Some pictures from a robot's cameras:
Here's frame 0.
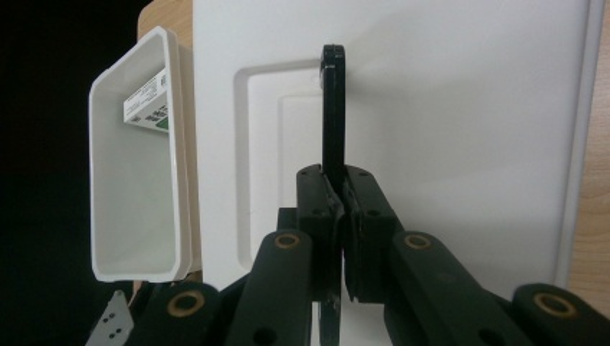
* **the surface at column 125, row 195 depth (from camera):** 0.390 meters.
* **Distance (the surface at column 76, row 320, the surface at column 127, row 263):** 0.926 meters.
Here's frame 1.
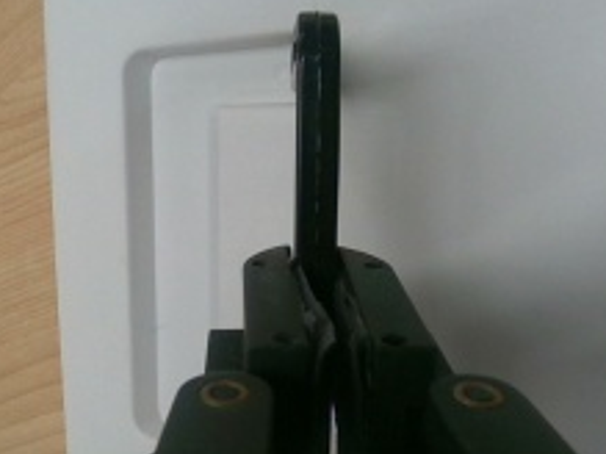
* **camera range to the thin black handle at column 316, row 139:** 0.095 meters.
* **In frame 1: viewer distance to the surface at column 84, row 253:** 0.177 meters.
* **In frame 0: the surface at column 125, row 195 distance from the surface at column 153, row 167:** 0.053 meters.
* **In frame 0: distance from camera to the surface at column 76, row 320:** 1.014 meters.
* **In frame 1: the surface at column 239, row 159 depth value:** 0.155 meters.
